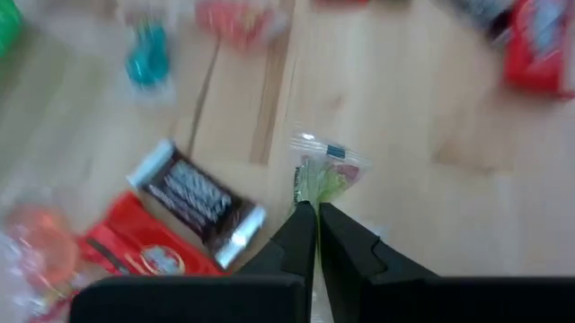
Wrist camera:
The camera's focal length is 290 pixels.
(1) Estimate depth: point x=162, y=301. Report lengths in cm.
Solution: Depth: 3.5cm.
(2) How much is the distance from point x=446, y=190 to point x=264, y=212, in cm?
Solution: It comes to 9.6cm.
(3) Report the depth value at point x=264, y=212. Report lengths in cm.
Solution: 14.4cm.
(4) Which is nearer to us in this shot, point x=46, y=116 or point x=23, y=274?
Solution: Point x=23, y=274 is closer.
(5) Find the depth of point x=526, y=80. Report lengths in cm.
Solution: It's about 16.1cm away.
